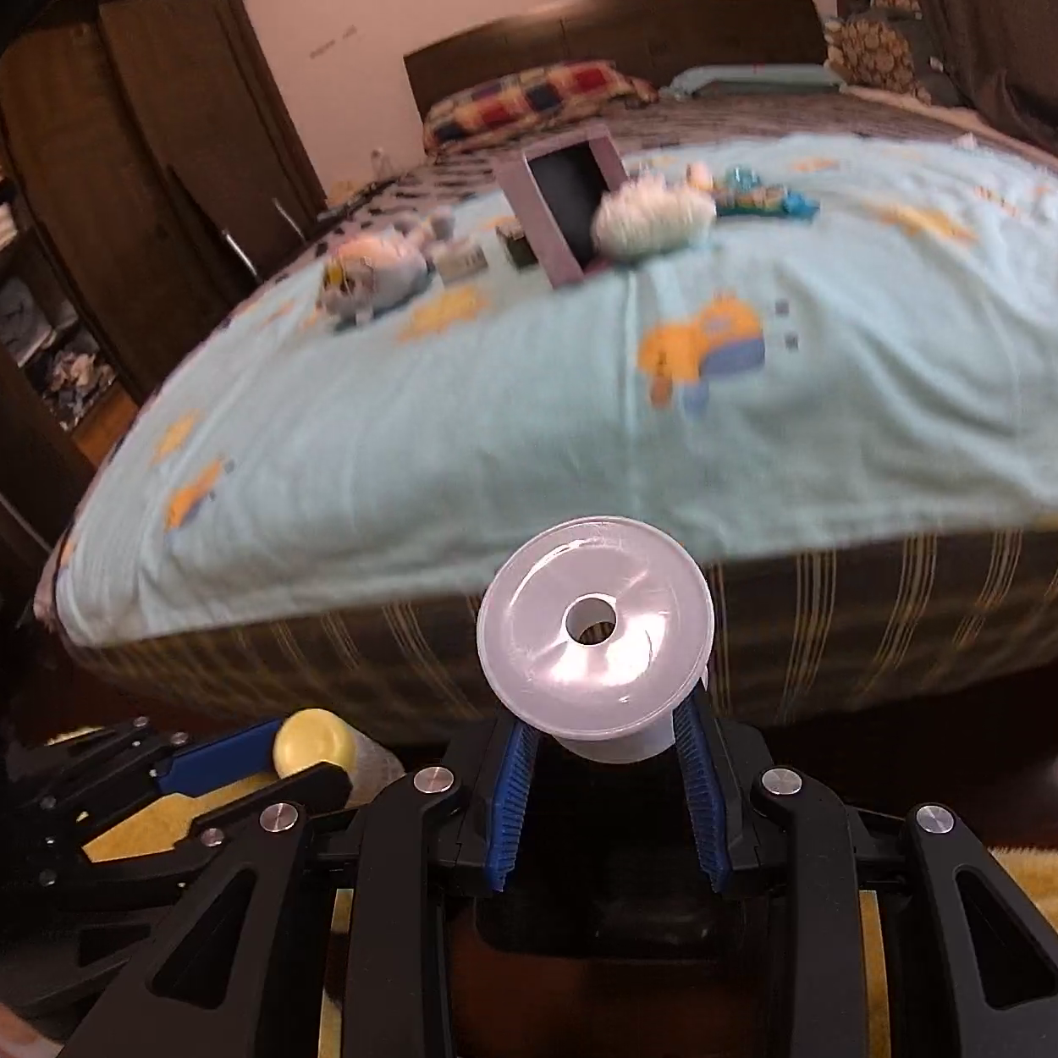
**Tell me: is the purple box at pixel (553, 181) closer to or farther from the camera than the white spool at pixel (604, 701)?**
farther

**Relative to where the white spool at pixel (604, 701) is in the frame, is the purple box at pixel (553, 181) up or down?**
up

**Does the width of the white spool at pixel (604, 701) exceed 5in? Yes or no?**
no

